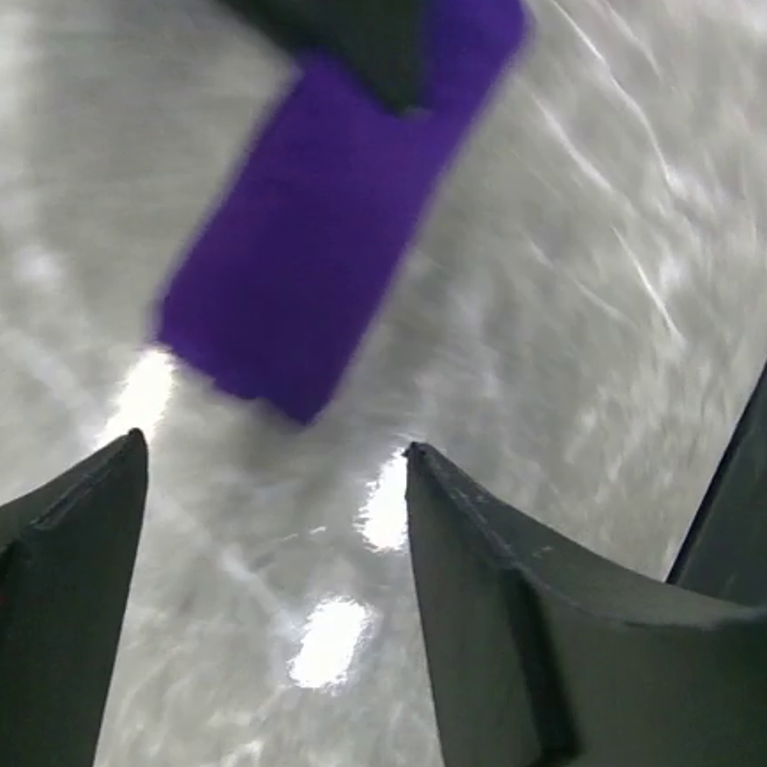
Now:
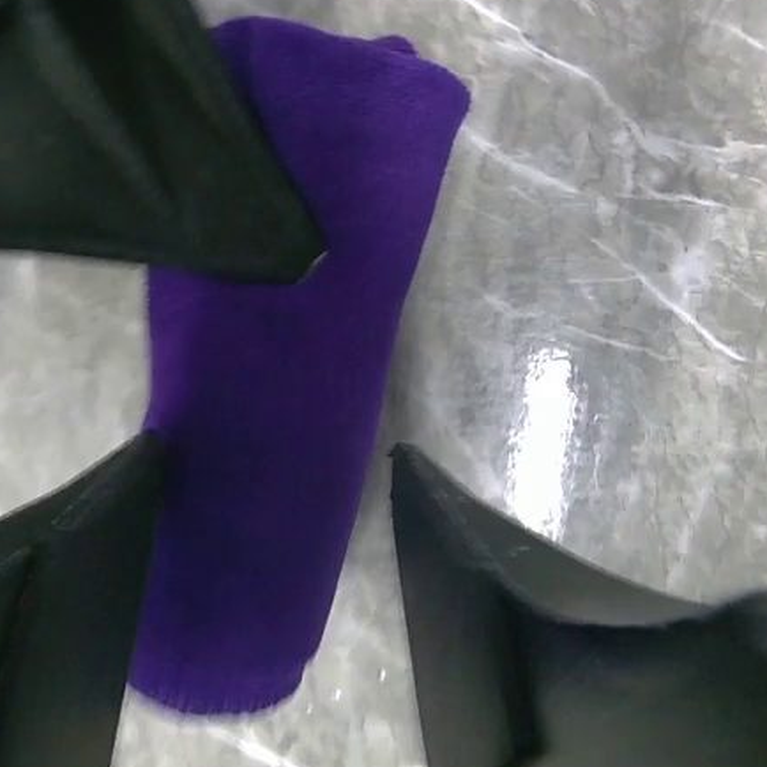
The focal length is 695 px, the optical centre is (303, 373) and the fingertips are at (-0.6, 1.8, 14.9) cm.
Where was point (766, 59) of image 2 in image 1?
[755, 143]
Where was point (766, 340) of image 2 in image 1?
[706, 338]
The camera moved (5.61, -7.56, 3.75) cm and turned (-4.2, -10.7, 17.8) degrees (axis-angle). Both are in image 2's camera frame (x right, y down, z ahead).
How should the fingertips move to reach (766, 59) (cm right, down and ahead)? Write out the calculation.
Match in image 1: (755, 143)
Lens distortion: small
With the camera's turn undone = (755, 143) rotated by (4.2, 10.7, -17.8) degrees = (863, -130)
Shift in y = -130 - 59 = -189 px
Pixels from centre = -130 - 373 = -503 px
Depth = (focal length × move down - pixels from centre × move ahead) / shift = (695 × (-7.56) - (-503) × 3.75) / (-189) = (-5254.2 - (-1886.25)) / (-189) = -3367.95 / (-189) = 17.8 cm
Right of the camera ≈ 12.0 cm
Down from the camera ≈ -8.2 cm
From the fingertips = (right, down, depth) - fingertips = (12.0, -8.2, 17.8) - (-0.6, 1.8, 14.9) = (12.6, -10.0, 2.9) cm
Between the fingers? no
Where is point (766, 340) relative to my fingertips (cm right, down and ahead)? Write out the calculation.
Match in image 1: (706, 338)
Lens distortion: small
With the camera's turn undone = (706, 338) rotated by (4.2, 10.7, -17.8) degrees = (863, 116)
Shift in y = 116 - 340 = -224 px
Pixels from centre = 116 - 373 = -257 px
Depth = (focal length × move down - pixels from centre × move ahead) / shift = (695 × (-7.56) - (-257) × 3.75) / (-224) = (-5254.2 - (-963.75)) / (-224) = -4290.45 / (-224) = 19.2 cm
Right of the camera ≈ 13.0 cm
Down from the camera ≈ -0.9 cm
From the fingertips = (right, down, depth) - fingertips = (13.0, -0.9, 19.2) - (-0.6, 1.8, 14.9) = (13.6, -2.7, 4.3) cm
Between the fingers? no
